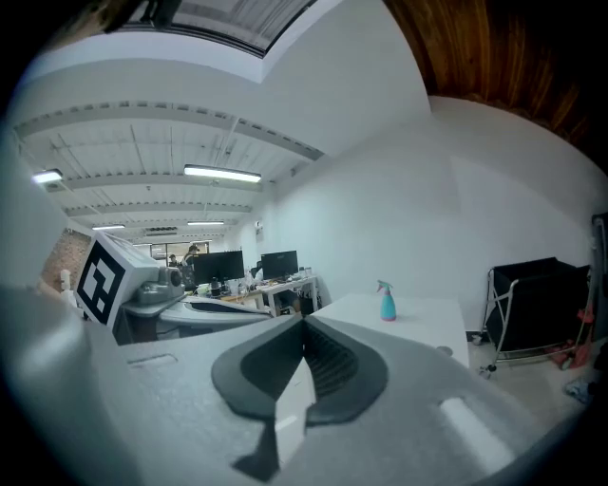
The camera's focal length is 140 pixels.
sensor-to-spray bottle near (386,304) distance - 0.6 m
the surface at (198,243) observed depth - 4.4 m
depth reading for the surface at (324,177) - 2.1 m
the surface at (304,166) z distance from camera - 2.4 m
the surface at (298,242) camera range - 2.6 m
